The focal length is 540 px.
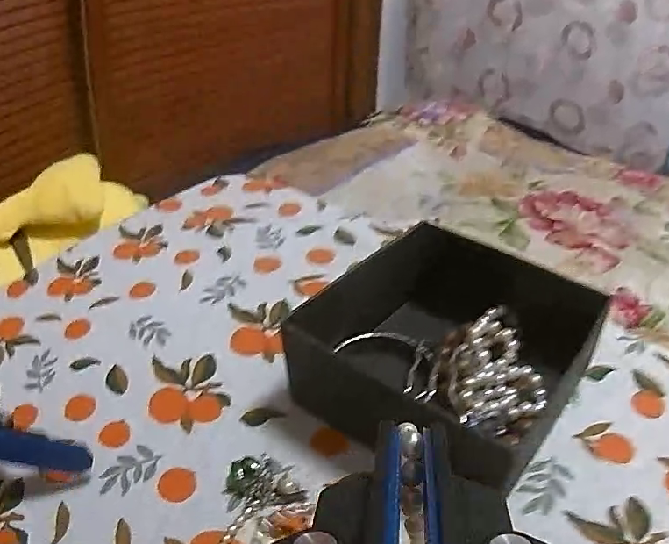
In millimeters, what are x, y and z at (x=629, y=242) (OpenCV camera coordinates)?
(596, -68, 985)

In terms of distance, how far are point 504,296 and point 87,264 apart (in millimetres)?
325

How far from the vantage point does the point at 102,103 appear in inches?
35.00

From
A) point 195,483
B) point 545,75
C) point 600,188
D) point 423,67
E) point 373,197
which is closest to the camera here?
point 195,483

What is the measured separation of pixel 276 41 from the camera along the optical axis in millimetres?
1179

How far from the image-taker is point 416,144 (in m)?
1.30

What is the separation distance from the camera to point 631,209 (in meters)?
1.11

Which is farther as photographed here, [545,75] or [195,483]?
[545,75]

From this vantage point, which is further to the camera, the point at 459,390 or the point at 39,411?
the point at 39,411

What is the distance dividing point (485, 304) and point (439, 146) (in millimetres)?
1057

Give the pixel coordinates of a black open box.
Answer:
(440,329)

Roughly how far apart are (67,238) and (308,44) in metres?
0.83

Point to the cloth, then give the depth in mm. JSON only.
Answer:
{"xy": [238, 540], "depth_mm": 221}

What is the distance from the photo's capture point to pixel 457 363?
0.906ft

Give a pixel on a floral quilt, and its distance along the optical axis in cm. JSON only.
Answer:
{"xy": [588, 233], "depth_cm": 100.8}

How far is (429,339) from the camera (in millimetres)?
326

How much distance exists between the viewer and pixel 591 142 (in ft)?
6.35

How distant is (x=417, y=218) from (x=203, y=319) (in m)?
0.73

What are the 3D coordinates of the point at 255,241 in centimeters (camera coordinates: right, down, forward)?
(-6.3, -2.4, 43.1)

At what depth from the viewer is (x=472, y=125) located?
1.41 m

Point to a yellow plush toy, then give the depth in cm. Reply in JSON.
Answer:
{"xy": [37, 233], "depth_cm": 66.0}
